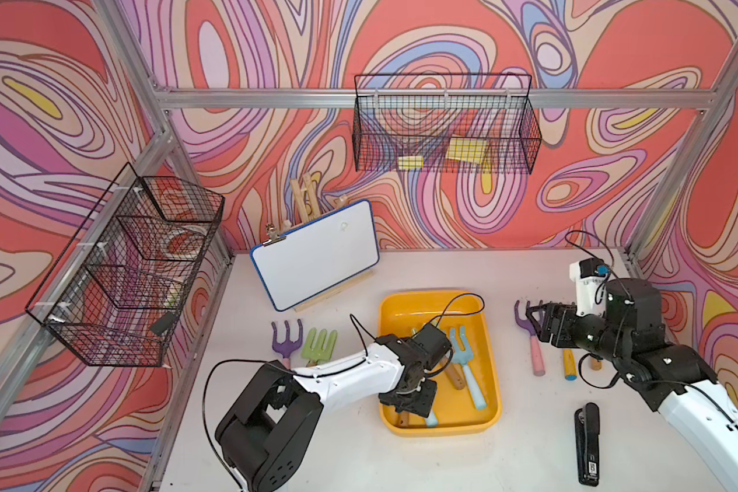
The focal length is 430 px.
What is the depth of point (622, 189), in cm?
112.1
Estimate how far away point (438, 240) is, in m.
1.25
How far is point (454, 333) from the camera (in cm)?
102.3
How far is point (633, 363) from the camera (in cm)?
54.9
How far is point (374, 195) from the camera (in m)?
1.13
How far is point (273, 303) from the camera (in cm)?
102.2
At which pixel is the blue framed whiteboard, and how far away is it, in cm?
(287, 265), 92.8 cm
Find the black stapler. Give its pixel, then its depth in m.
(587, 417), 0.866 m
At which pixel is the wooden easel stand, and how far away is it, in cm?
(305, 192), 92.3 cm
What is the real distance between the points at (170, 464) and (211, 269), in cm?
54.6
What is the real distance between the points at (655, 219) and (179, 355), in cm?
128.0
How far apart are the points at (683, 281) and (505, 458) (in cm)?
62.5
